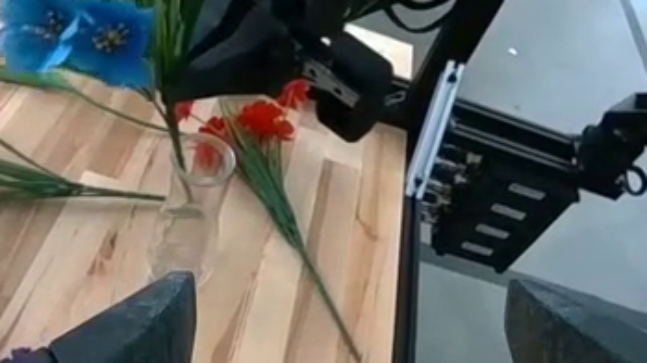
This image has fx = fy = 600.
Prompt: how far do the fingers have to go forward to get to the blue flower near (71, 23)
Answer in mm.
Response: 165

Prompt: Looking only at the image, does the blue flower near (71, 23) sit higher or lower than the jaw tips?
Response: Higher.

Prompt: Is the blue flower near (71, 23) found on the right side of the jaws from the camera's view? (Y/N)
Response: N.

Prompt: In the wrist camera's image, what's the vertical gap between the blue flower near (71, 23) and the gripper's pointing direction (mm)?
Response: up: 41

